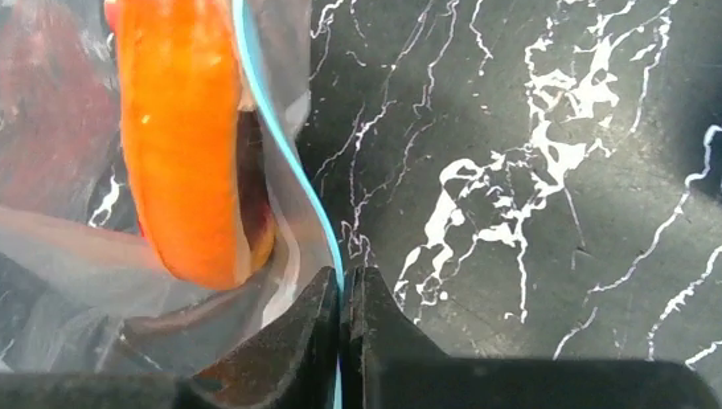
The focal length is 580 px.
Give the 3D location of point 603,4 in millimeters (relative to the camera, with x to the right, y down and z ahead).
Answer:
(120, -98, 279)

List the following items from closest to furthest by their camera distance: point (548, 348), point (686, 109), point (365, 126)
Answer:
point (686, 109) < point (548, 348) < point (365, 126)

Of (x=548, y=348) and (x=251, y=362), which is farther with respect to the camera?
(x=548, y=348)

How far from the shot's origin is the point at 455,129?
1.002ft

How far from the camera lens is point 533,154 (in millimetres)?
293

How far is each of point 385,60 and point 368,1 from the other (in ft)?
0.11

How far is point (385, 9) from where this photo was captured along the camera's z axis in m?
0.31

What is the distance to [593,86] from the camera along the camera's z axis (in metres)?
0.28

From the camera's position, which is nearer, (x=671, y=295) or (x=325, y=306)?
(x=325, y=306)

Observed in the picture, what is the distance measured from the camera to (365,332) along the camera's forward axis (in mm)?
95

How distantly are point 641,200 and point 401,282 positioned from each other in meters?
0.13

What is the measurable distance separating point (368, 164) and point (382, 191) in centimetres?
1.7

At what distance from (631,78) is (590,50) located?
0.079 feet

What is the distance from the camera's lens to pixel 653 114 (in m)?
0.28

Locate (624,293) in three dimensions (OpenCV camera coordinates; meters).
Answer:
(0.132, 0.044, 0.283)

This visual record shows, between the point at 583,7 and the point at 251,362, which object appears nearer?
the point at 251,362

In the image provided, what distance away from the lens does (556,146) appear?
11.41 inches

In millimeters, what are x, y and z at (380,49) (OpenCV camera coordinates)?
(11, -85, 316)

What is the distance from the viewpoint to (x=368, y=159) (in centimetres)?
32.2

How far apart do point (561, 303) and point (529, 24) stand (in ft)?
0.47

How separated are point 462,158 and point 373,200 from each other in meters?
0.06

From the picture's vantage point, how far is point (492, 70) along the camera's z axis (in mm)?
298

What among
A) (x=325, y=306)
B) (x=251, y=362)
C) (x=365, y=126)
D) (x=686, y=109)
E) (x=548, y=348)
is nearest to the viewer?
(x=251, y=362)
